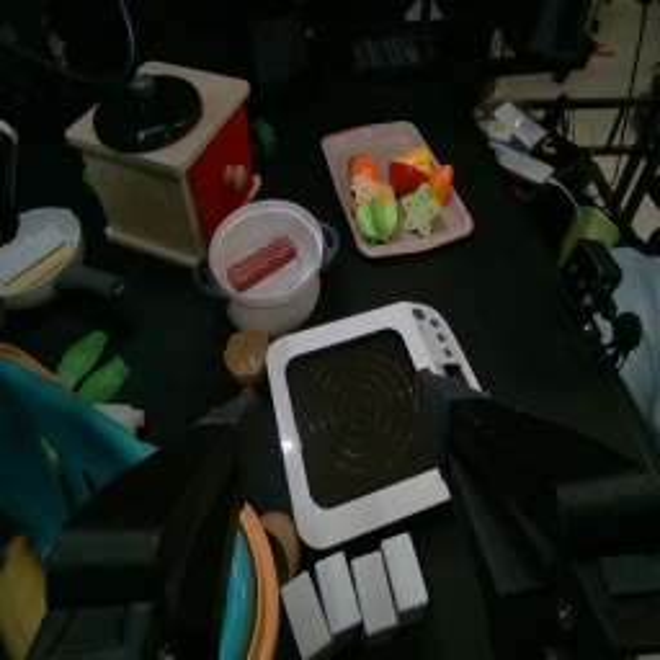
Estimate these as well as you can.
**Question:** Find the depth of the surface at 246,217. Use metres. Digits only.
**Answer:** 0.430

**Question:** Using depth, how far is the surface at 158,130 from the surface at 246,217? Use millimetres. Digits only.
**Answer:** 104

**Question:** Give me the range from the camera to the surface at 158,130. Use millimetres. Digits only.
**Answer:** 392

